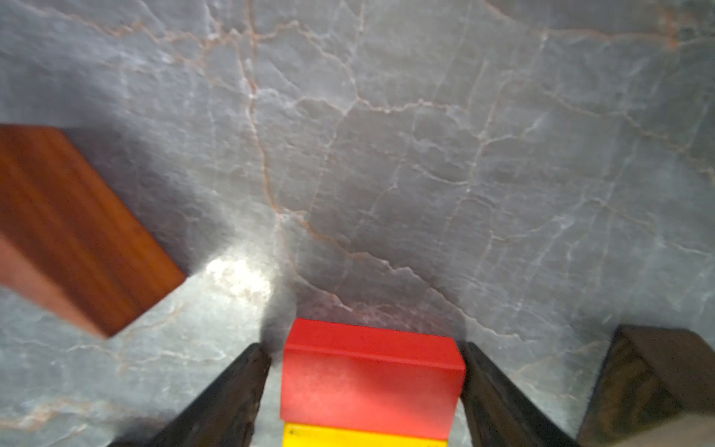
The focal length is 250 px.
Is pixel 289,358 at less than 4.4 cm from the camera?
no
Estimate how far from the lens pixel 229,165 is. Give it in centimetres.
7.9 cm from the camera.
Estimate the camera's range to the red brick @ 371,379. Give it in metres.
Somewhere near 0.081 m.
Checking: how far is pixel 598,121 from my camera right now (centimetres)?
The depth is 7.5 cm.
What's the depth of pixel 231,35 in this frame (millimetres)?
70 mm from the camera.
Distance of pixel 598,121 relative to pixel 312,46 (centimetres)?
Roughly 8.7 cm.
